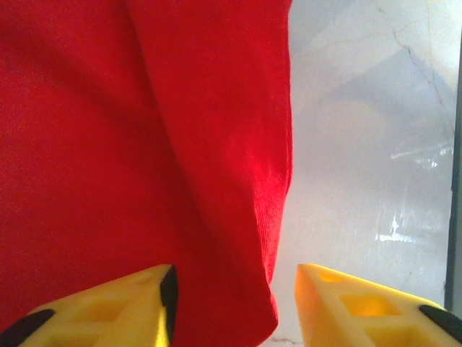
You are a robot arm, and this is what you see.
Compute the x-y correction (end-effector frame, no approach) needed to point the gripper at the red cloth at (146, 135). 0.036 m to the left / 0.036 m up.
